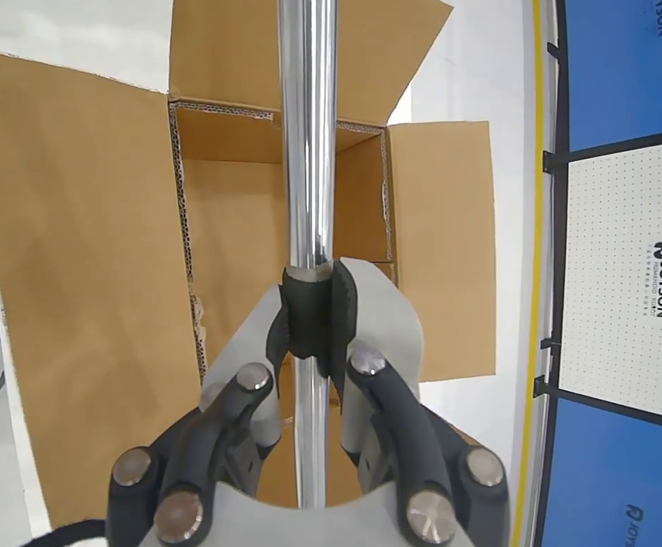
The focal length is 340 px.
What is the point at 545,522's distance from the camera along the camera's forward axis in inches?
86.64

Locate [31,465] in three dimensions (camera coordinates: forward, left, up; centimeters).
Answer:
(33.9, 32.2, -20.8)

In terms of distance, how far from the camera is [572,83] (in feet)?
6.928

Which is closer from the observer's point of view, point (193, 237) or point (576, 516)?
point (193, 237)

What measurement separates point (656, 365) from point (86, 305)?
2.507 metres

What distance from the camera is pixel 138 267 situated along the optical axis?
242mm

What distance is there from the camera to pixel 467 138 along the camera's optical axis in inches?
15.49

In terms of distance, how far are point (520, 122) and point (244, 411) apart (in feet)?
8.155

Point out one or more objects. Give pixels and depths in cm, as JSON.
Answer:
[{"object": "chrome rod", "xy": [306, 110], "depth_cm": 9.9}, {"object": "open cardboard box", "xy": [72, 214], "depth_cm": 20.9}]

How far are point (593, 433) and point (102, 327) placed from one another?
2.654 m

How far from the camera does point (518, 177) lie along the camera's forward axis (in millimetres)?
2066

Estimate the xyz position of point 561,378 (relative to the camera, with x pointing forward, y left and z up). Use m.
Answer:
(2.187, -1.492, -0.703)

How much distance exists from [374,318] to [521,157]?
2394 millimetres

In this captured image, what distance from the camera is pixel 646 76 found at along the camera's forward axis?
176.4cm

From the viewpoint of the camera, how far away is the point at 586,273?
2.072 metres

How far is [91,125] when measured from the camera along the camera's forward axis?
21.7cm

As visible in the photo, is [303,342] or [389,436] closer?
[389,436]

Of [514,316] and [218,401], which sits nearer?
[218,401]
